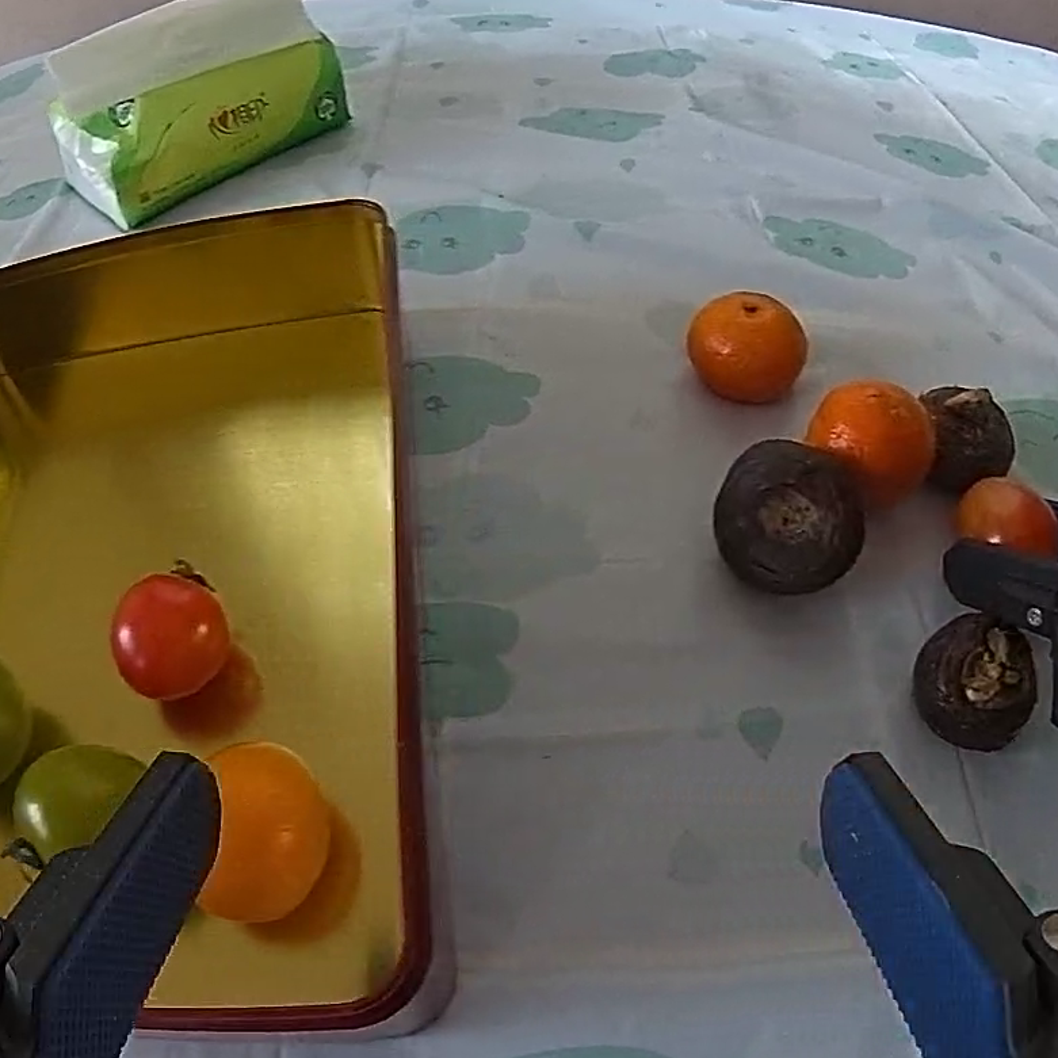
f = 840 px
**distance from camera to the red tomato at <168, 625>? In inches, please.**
7.4 in

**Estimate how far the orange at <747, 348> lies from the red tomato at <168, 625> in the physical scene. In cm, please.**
18.4 cm

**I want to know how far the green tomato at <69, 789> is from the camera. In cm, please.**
15.4 cm

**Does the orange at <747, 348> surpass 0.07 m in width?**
no

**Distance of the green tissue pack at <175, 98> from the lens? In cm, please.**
32.1 cm

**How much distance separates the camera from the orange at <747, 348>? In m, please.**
0.247 m

